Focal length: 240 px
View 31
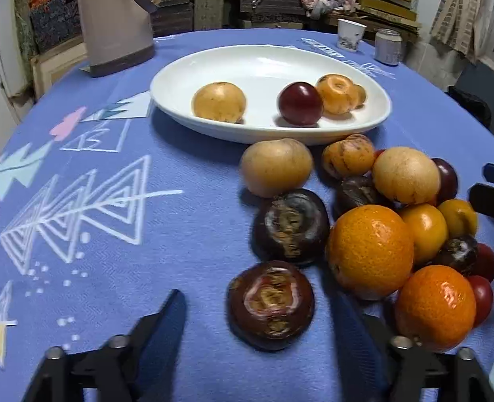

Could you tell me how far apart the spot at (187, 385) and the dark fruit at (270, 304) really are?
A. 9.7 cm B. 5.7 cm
B
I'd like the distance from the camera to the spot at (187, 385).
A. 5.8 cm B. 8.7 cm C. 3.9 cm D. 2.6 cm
B
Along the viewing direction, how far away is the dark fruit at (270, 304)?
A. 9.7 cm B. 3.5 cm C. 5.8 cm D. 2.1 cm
A
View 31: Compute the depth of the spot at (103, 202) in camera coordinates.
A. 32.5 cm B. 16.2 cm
B
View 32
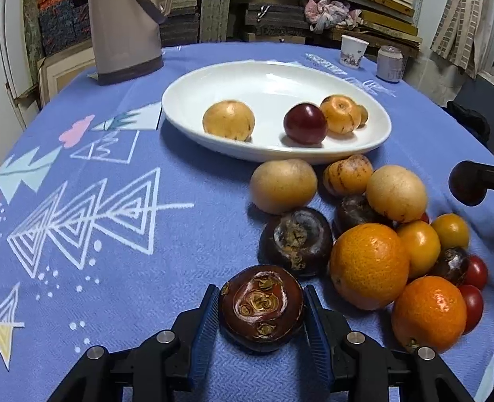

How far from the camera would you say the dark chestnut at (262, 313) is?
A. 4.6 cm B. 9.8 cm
B
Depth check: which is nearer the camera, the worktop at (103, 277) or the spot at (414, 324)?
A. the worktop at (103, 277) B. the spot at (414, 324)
B
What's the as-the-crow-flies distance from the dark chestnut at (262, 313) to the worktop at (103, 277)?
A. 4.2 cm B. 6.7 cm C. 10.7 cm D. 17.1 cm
C
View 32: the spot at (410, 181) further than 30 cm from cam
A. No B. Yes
A
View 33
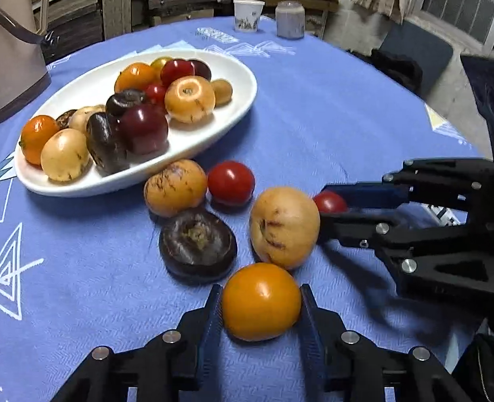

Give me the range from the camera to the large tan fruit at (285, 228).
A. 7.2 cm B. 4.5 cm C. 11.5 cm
C
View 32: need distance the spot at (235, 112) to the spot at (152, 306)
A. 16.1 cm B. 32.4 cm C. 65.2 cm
A
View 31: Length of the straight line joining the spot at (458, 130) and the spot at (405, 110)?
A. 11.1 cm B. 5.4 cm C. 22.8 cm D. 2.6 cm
A
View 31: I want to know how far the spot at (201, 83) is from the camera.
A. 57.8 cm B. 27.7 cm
B
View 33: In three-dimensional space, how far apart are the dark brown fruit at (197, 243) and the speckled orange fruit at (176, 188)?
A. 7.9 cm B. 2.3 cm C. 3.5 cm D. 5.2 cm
C
